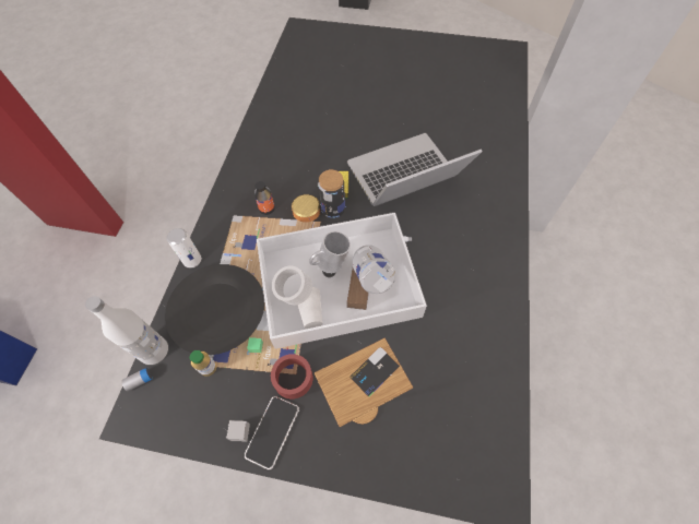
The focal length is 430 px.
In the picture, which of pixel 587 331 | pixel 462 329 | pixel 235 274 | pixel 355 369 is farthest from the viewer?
pixel 587 331

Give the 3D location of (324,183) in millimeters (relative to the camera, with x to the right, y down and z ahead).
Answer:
(-69, -220, 1223)

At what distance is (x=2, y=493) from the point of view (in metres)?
1.71

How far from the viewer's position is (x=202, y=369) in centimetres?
105.2

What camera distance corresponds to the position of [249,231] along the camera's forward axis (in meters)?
1.32

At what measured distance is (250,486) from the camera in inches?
67.19

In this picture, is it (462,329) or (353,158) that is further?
(353,158)

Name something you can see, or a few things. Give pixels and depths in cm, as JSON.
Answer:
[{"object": "phone", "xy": [271, 432], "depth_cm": 102.4}, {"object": "card", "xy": [374, 371], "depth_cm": 84.3}, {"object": "bottle", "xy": [263, 199], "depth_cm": 128.2}]

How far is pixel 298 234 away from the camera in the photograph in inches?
48.37

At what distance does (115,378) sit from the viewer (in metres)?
1.93

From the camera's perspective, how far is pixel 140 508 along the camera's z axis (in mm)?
1675

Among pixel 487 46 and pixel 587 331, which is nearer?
pixel 487 46

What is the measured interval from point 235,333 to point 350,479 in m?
0.46

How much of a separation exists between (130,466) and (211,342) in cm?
101.2

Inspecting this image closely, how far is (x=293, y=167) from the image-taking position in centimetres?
144.3

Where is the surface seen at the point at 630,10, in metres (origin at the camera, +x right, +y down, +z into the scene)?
(0.836, -0.749, 1.293)

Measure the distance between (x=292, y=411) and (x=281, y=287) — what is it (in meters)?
0.31

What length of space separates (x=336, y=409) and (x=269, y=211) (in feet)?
2.35
